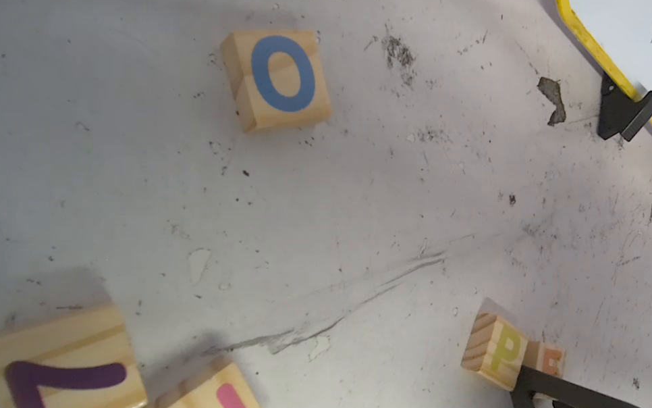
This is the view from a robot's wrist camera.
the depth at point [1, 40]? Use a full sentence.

The distance from the camera to point [1, 40] is 0.15 m.

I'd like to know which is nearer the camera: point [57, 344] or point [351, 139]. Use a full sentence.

In the depth comparison of point [57, 344] and point [351, 139], the closer one is point [57, 344].

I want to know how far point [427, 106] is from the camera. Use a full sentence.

In this image, the depth of point [427, 106] is roughly 0.22 m.

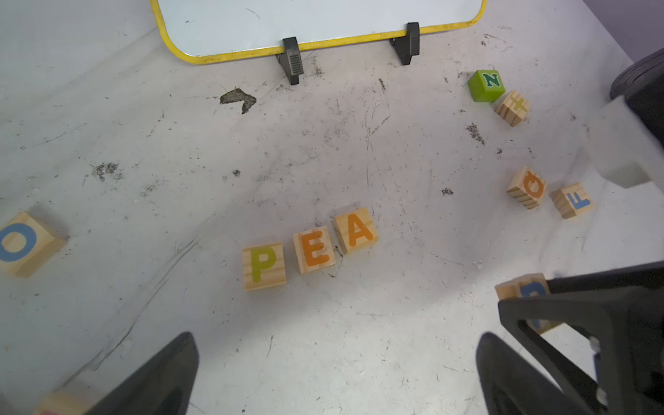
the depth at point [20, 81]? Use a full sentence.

The distance from the camera to point [20, 81] is 0.24 m.

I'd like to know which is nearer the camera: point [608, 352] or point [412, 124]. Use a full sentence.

In the depth comparison of point [608, 352] and point [412, 124], the closer one is point [608, 352].

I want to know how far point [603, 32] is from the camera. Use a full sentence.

In this image, the depth of point [603, 32] is roughly 0.42 m.

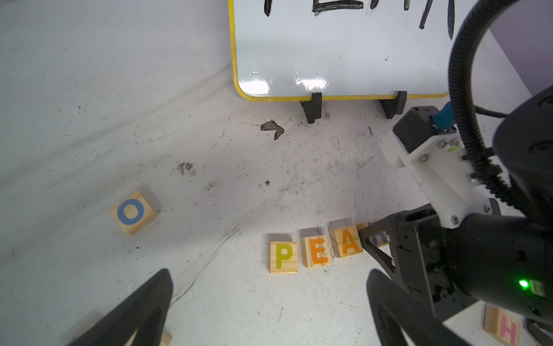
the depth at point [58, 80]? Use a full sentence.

The distance from the camera to point [58, 80] is 0.23 m.

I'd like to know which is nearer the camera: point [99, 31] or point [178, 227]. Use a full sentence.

In the depth comparison of point [99, 31] and point [178, 227], the closer one is point [178, 227].

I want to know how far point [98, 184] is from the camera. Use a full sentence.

In this image, the depth of point [98, 184] is roughly 0.21 m.

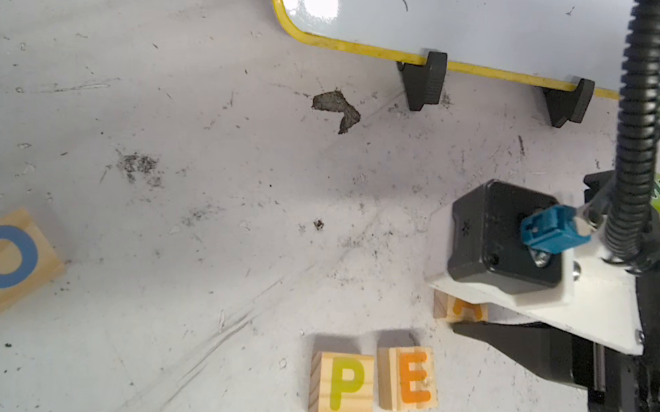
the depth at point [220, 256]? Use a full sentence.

The distance from the camera to point [220, 256] is 0.24 m.

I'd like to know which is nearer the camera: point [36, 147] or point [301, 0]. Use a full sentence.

In the depth comparison of point [36, 147] and point [301, 0], the closer one is point [36, 147].

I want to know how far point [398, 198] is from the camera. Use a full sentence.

In this image, the depth of point [398, 198] is roughly 0.29 m.

